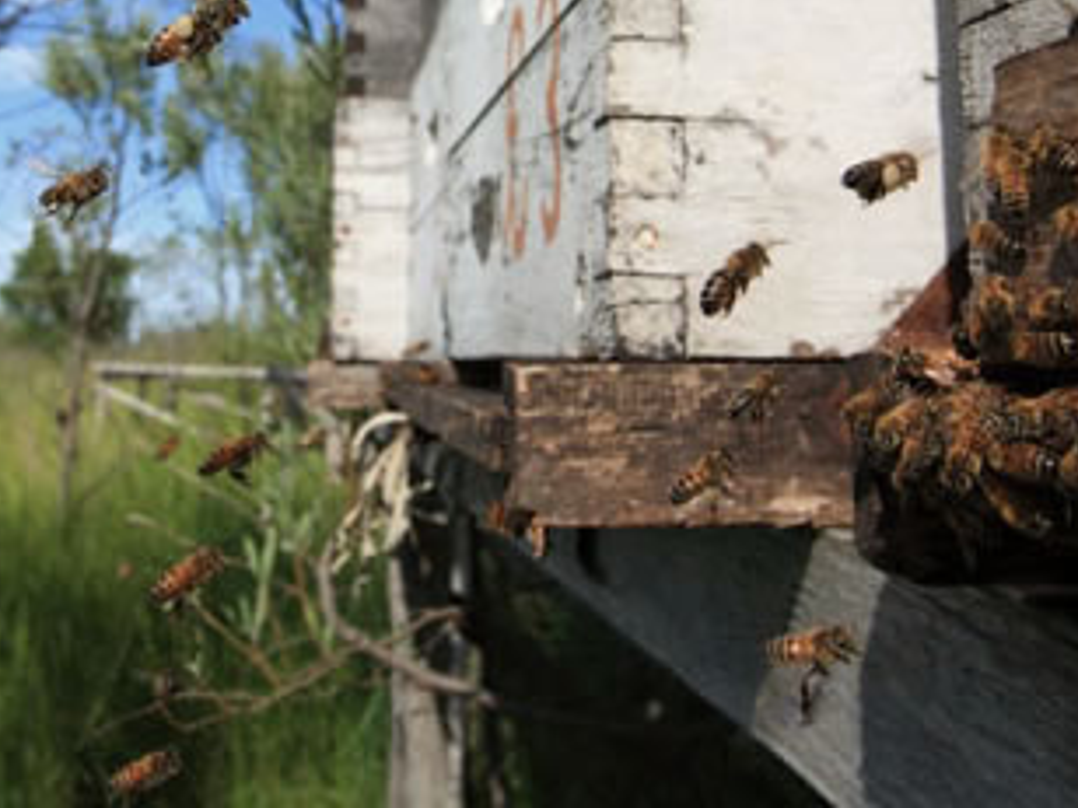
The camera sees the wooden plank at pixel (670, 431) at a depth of 752 mm.
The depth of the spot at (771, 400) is 745 mm.
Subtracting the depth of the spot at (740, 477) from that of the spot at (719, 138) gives 128 mm.
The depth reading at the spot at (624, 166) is 848 mm.
